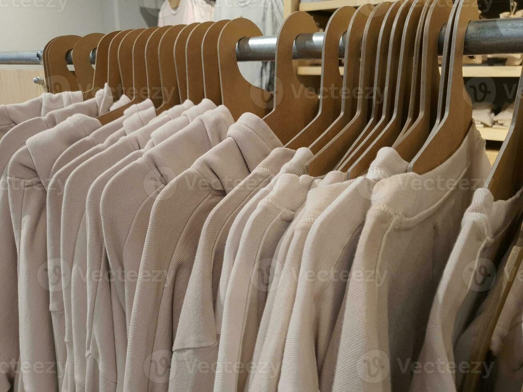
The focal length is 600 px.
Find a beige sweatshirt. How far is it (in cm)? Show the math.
Position in the image: (151, 185)
Edges: (125, 346), (205, 99)
Size in the image = sqrt((205 - 125)^2 + (346 - 99)^2) = 260 px
Actual size ≈ 34.9 cm
Depth = focal length * actual size / size in the image = 600 * 34.9 / 260 = 80.5 cm
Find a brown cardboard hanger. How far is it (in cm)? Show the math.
Position in the image: (347, 77)
Edges: (317, 153), (366, 4)
Size in the image = sqrt((366 - 317)^2 + (153 - 4)^2) = 157 px
Actual size ≈ 21.8 cm
Depth = focal length * actual size / size in the image = 600 * 21.8 / 157 = 83.3 cm
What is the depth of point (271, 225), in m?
0.676
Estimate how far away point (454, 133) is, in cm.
76.1
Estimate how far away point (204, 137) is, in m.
0.861
